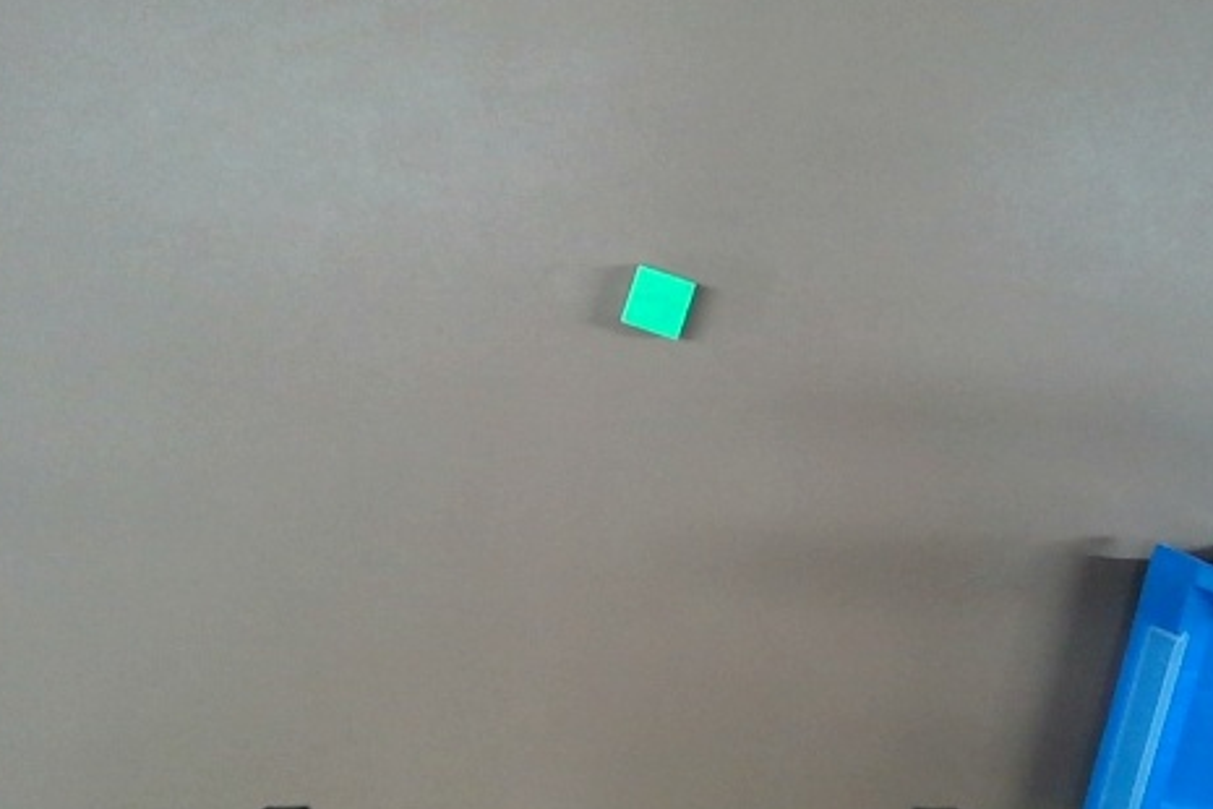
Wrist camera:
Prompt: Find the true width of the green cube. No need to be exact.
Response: 4 centimetres

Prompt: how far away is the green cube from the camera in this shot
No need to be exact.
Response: 61 centimetres

